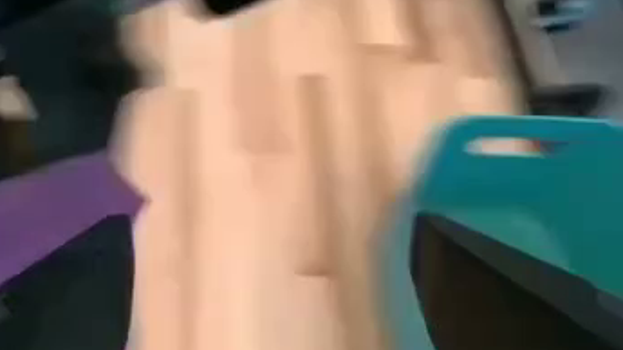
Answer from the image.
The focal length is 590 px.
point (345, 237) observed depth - 0.461 m
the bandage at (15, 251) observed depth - 0.135 m
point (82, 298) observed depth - 0.073 m
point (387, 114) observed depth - 0.525 m
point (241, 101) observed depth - 0.488 m
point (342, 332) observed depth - 0.426 m
